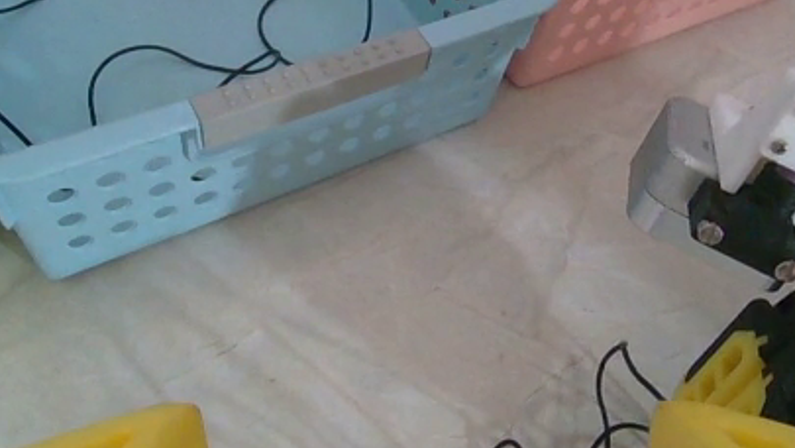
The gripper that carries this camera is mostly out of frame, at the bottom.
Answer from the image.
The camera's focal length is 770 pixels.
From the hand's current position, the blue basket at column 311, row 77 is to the left.
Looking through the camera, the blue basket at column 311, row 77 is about 0.238 metres away.
